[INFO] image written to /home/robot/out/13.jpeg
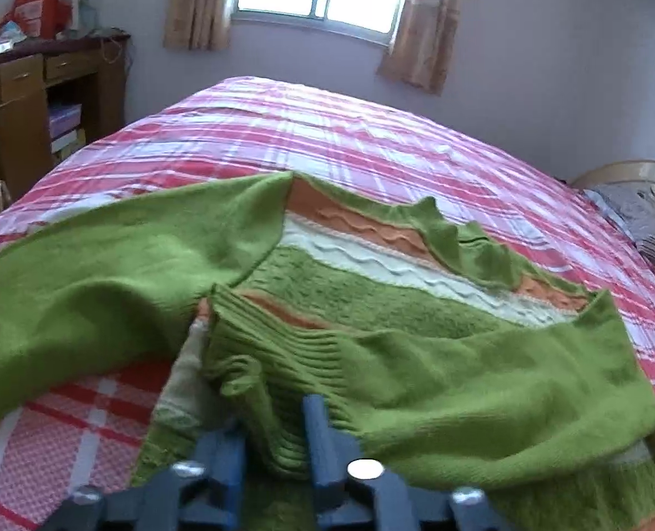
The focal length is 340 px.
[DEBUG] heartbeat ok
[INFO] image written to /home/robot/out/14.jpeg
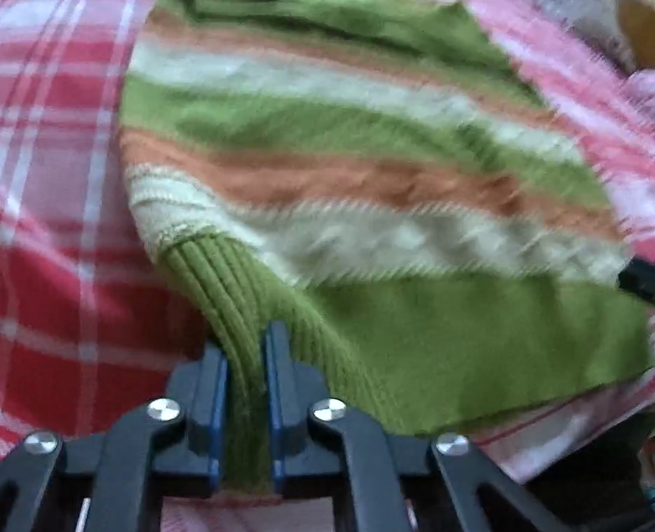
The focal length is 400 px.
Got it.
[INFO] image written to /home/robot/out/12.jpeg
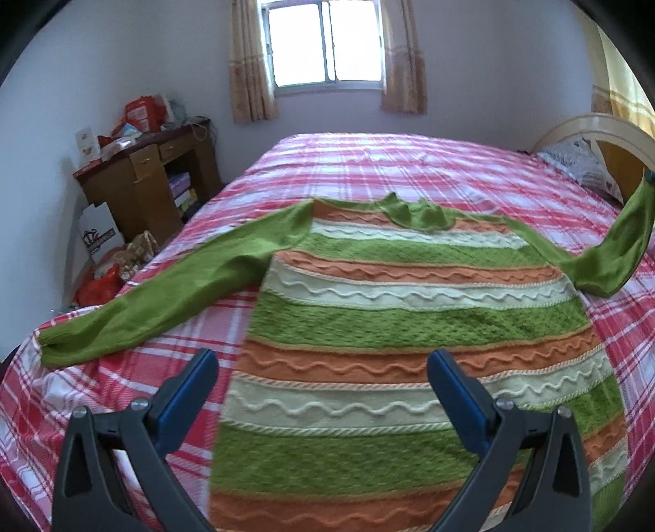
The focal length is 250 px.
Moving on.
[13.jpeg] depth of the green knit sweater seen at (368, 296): 0.20m
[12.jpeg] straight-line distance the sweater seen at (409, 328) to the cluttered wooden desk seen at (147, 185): 1.57m
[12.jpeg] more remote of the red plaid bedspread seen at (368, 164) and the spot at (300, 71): the spot at (300, 71)
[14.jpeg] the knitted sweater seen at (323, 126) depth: 0.21m
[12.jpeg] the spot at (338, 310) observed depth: 0.23m
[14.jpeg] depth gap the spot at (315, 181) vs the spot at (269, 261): 0.03m
